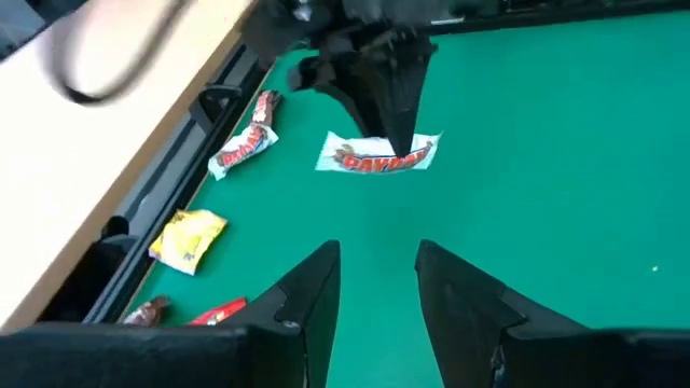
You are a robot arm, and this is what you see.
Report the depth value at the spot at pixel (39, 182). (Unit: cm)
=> Approx. 52.8cm
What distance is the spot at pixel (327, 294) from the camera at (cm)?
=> Approx. 7.9cm
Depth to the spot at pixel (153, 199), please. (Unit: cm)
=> Approx. 44.9cm
